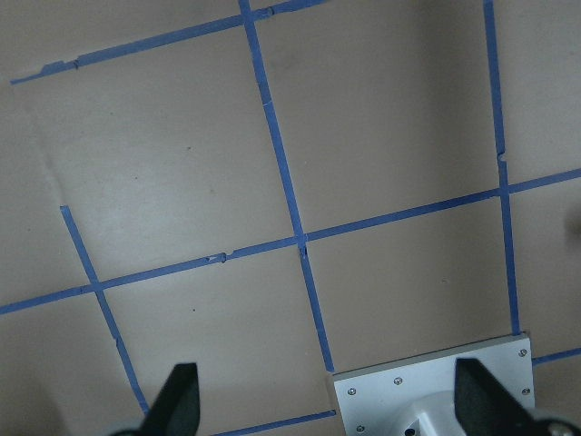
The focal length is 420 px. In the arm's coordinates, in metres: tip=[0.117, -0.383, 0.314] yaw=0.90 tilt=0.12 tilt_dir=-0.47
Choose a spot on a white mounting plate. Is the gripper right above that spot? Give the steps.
White mounting plate: pixel (427, 374)
Where the gripper would land: (295, 203)
Error right in the image ~ 0.162 m
Error up in the image ~ -0.228 m
Image right, in the arm's axes = (cos(yaw), sin(yaw)) = (cos(0.90), sin(0.90)) = (0.622, 0.783)
Image up, in the arm's axes = (-sin(yaw), cos(yaw)) = (-0.783, 0.622)
Move = error right * image right + error up * image up = 0.162 * (0.622, 0.783) + (-0.228) * (-0.783, 0.622) = (0.279, -0.015) m
New position = tip + move = (0.117, -0.383) + (0.279, -0.015) = (0.396, -0.398) m
Length of the move = sqrt(0.279**2 + (-0.015)**2) = 0.279 m
Lined up (within 0.02 m)? 0.279 >= 0.02, so no
